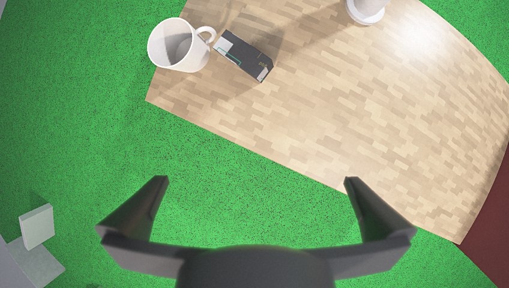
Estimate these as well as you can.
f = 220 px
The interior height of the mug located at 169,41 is 10.5 centimetres.
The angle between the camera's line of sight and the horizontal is 78°.
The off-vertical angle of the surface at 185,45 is 90°.
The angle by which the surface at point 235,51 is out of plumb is 90°.
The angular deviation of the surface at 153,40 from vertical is 3°.
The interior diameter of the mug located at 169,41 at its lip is 9.3 centimetres.
